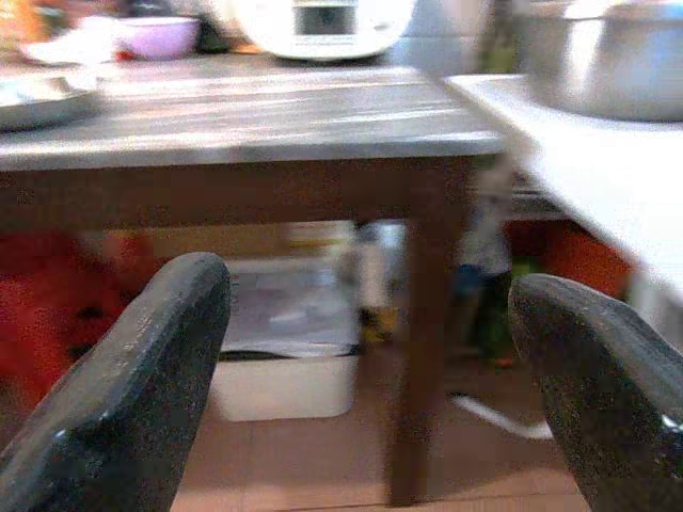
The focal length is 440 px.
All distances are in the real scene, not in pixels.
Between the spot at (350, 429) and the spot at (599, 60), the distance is 82.4cm.
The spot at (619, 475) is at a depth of 6.5cm.
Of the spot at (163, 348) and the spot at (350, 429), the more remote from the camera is the spot at (350, 429).
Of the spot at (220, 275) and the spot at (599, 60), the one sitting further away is the spot at (599, 60).
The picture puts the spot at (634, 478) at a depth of 6.2cm.
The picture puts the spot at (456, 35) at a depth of 97.9cm.
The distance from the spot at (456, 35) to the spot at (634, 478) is 108.4cm.
